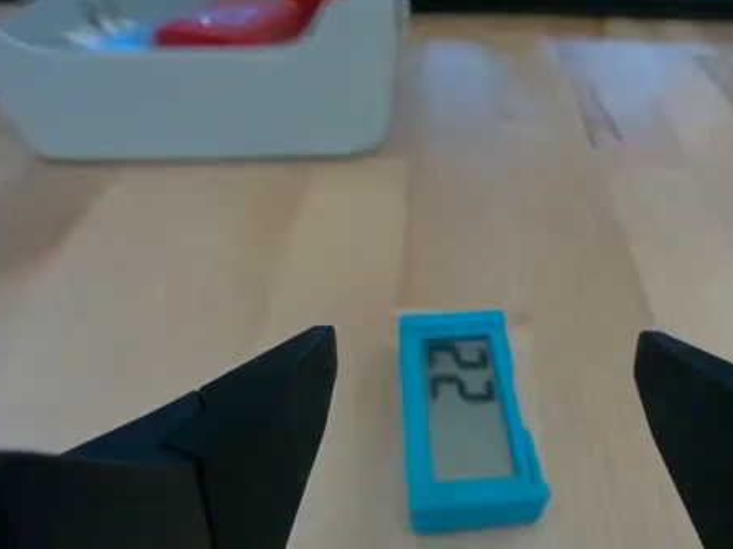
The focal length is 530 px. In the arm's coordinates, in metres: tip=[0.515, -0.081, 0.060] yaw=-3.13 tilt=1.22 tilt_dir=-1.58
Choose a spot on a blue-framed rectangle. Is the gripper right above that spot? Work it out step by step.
Blue-framed rectangle: pixel (456, 505)
Spot straight below the gripper: (465, 467)
Offset right in the image ≈ -0.003 m
Offset up in the image ≈ -0.011 m
Image right, in the arm's axes = (cos(yaw), sin(yaw)) = (cos(-3.13), sin(-3.13)) = (-1.000, -0.012)
Image up, in the arm's axes = (-sin(yaw), cos(yaw)) = (0.012, -1.000)
Move = offset right × image right + offset up × image up = -0.003 × (-1.000, -0.012) + (-0.011) × (0.012, -1.000) = (0.003, 0.011) m
Target = tip + move = (0.515, -0.081) + (0.003, 0.011) = (0.518, -0.070) m
Length of the move = √(0.003² + 0.011²) = 0.011 m
Lined up (within 0.02 m)? 0.011 < 0.02, so yes
